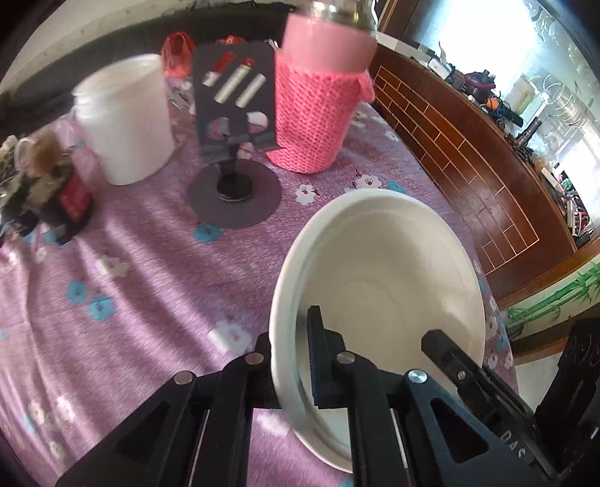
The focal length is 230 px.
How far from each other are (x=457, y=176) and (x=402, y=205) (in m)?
0.727

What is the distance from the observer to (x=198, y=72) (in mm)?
97

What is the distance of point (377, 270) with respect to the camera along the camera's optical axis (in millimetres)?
157

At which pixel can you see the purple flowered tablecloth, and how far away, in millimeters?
(131,300), 125 millimeters

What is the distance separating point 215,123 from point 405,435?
18.4 cm

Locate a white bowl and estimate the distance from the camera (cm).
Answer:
[394,281], 15.8 cm

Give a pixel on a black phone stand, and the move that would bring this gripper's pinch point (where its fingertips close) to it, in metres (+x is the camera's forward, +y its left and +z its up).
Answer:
(233, 112), offset (-0.004, 0.044, 0.126)

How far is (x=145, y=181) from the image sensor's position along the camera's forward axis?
0.174 metres

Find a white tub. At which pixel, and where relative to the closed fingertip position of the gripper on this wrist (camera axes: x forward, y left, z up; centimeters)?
[128,116], offset (-1.5, 13.1, 13.9)

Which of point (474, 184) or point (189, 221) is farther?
point (474, 184)

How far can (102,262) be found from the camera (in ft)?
0.426

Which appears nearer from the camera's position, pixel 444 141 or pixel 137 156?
pixel 137 156

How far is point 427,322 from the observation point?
148 millimetres

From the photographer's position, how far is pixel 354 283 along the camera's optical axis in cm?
15.3

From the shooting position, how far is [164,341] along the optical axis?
121mm

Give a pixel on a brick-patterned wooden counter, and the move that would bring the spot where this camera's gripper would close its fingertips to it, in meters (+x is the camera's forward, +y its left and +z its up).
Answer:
[469,157], offset (0.429, -0.558, 0.346)

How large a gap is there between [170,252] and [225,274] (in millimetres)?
45

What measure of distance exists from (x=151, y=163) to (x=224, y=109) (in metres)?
0.101

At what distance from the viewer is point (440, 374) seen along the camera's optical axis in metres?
0.118

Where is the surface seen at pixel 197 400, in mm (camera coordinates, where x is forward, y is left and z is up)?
(61, 35, -51)

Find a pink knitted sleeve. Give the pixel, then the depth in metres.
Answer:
(319,112), 0.151 metres

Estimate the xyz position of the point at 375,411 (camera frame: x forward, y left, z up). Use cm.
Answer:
(5.2, -2.2, -4.6)
